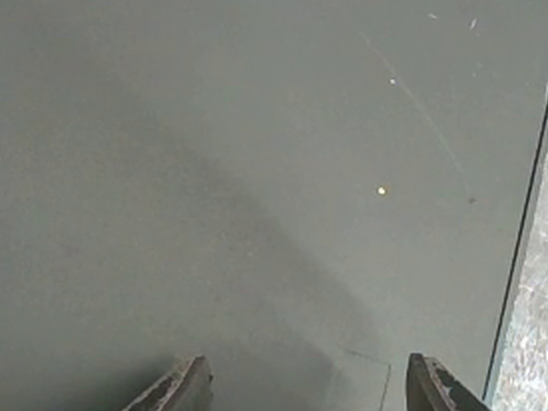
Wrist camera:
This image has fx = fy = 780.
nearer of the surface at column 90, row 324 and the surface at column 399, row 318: The surface at column 90, row 324.
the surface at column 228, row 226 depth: 16.1 cm.
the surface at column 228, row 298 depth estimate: 15.9 cm.
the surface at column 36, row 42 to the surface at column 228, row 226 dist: 5.0 cm.
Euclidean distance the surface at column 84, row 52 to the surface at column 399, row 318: 8.6 cm.
